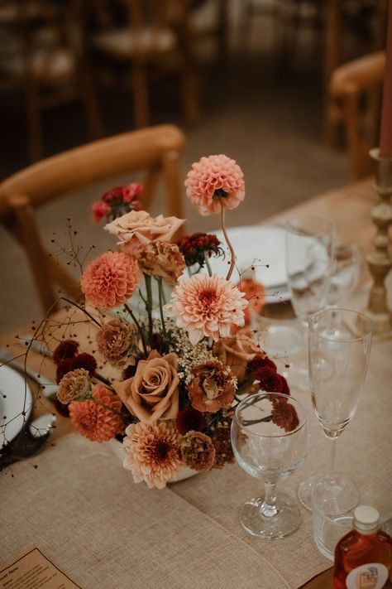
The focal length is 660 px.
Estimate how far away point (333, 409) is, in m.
0.764
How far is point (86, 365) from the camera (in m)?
0.744
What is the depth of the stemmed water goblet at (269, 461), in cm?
75.1
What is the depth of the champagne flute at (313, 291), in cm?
103.1
